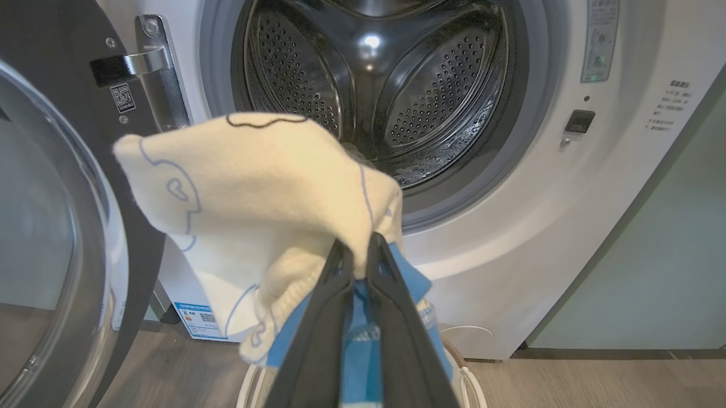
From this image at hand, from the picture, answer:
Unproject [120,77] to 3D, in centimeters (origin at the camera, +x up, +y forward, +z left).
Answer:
(10.1, 22.0, 19.3)

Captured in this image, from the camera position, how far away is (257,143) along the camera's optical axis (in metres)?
0.094

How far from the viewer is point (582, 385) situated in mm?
562

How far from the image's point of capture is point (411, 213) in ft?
1.207

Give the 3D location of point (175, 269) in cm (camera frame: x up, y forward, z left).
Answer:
(-9.8, 42.4, 27.7)

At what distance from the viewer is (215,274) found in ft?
0.416

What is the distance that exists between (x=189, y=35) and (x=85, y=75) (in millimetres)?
91

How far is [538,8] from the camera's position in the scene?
0.739 ft

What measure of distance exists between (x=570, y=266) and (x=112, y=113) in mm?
529

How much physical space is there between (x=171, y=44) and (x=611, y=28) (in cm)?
38.4

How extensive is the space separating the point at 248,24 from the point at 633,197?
1.448 feet

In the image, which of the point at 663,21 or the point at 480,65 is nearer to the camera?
the point at 663,21

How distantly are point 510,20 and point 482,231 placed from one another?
0.238 m

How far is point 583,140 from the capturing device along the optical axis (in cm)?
29.5

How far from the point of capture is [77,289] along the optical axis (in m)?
0.214

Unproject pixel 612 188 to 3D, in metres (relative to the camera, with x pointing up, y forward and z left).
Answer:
(0.016, 0.309, -0.271)

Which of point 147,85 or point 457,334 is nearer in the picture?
point 147,85

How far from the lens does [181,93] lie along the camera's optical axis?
0.912ft

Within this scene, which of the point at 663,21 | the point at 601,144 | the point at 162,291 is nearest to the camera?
the point at 663,21

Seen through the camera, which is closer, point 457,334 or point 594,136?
point 594,136

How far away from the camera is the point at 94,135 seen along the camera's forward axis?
0.683ft

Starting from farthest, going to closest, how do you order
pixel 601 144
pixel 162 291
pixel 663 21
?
pixel 162 291, pixel 601 144, pixel 663 21

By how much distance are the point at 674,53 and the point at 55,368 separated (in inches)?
21.55
